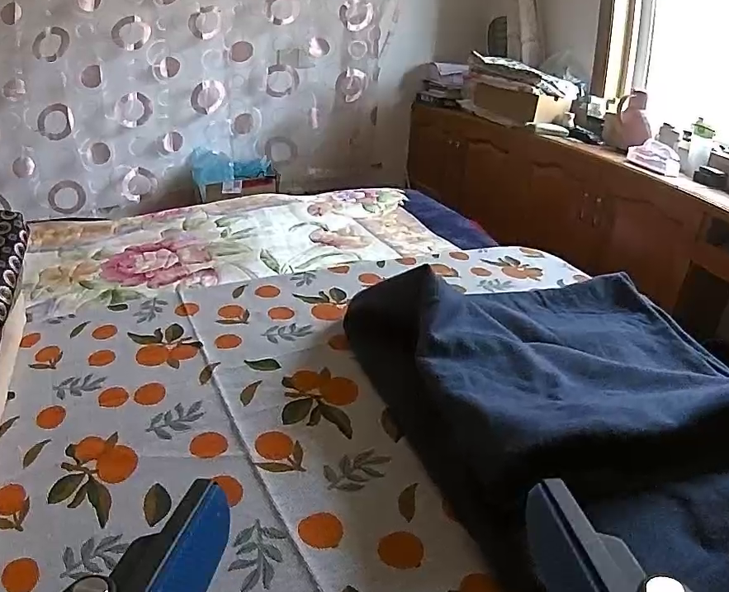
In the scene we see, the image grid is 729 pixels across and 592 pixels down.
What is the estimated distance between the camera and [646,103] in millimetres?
1513

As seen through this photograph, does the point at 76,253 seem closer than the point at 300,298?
No

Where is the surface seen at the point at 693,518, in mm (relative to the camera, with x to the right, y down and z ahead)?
(155, 100, 186)

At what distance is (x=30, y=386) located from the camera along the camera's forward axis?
0.281 metres

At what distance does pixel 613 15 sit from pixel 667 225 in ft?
3.338

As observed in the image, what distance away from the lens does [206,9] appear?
172.4 cm

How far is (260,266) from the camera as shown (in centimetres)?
107.8

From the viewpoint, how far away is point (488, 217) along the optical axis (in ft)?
6.491

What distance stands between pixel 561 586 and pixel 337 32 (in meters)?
2.250

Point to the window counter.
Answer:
(679, 195)

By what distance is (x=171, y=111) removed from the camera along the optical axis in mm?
1845

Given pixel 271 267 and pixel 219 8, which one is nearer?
pixel 271 267

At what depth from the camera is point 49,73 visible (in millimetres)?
1541

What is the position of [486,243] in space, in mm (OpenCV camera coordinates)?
(322, -144, 1328)

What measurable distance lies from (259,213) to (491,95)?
108.9 cm

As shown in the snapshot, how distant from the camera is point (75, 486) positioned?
214mm

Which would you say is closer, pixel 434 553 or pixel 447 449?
pixel 434 553

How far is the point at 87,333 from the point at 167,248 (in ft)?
2.822
